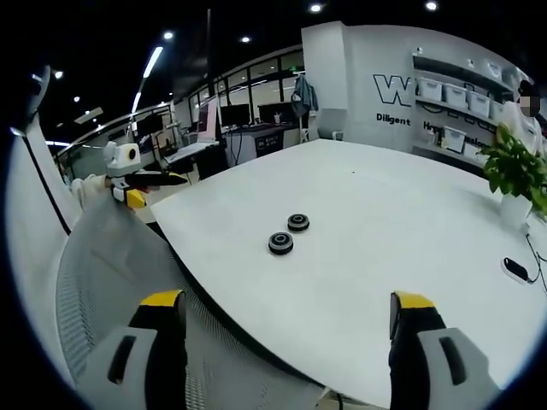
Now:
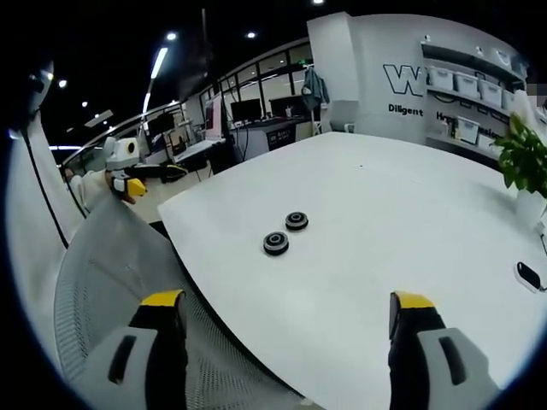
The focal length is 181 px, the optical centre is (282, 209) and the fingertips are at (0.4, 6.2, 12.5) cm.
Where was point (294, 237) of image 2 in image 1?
[297, 237]
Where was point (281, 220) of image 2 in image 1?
[282, 222]
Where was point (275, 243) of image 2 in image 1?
[280, 242]
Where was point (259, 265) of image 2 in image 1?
[264, 265]
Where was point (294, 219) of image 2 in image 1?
[296, 221]
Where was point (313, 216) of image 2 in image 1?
[312, 218]
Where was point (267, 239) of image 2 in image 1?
[273, 239]
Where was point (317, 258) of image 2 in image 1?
[321, 257]
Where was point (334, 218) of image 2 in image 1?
[333, 220]
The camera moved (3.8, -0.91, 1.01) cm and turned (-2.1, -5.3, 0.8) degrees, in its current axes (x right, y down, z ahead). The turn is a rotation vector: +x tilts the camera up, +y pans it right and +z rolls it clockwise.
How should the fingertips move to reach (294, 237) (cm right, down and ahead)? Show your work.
In image 1: (297, 237)
Lens distortion: small
Corrected for the turn = (297, 237) rotated by (2.1, 5.3, -0.8) degrees = (314, 230)
Parallax in x = 314 - 294 = 20 px
Pixels from centre = 314 - 282 = 32 px
Depth = (focal length * move right - pixels from centre * move ahead) / parallax = (181 * 3.8 - 32 * 1.01) / 20 = (687.8 - 32.32) / 20 = 655.48 / 20 = 32.8 cm
Right of the camera = (x - centre x) * depth / focal length = (294 - 282) * 32.8 / 181 = 2.2 cm
Down from the camera = (y - centre y) * depth / focal length = (237 - 209) * 32.8 / 181 = 5.1 cm
From the fingertips = (right, down, depth) - fingertips = (2.2, 5.1, 32.8) - (0.4, 6.2, 12.5) = (1.8, -1.1, 20.3) cm
Would closing now pinch that exact spot? no
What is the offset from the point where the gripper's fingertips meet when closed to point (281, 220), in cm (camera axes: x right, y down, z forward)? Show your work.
In image 1: (282, 222)
Lens distortion: small
Corrected for the turn = (282, 222) rotated by (2.1, 5.3, -0.8) degrees = (299, 215)
Parallax in x = 299 - 281 = 18 px
Pixels from centre = 299 - 282 = 17 px
Depth = (focal length * move right - pixels from centre * move ahead) / parallax = (181 * 3.8 - 17 * 1.01) / 18 = (687.8 - 17.17) / 18 = 670.63 / 18 = 37.3 cm
Right of the camera = (x - centre x) * depth / focal length = (281 - 282) * 37.3 / 181 = -0.2 cm
Down from the camera = (y - centre y) * depth / focal length = (220 - 209) * 37.3 / 181 = 2.3 cm
From the fingertips = (right, down, depth) - fingertips = (-0.2, 2.3, 37.3) - (0.4, 6.2, 12.5) = (-0.6, -3.9, 24.8) cm
Would closing now pinch that exact spot? no
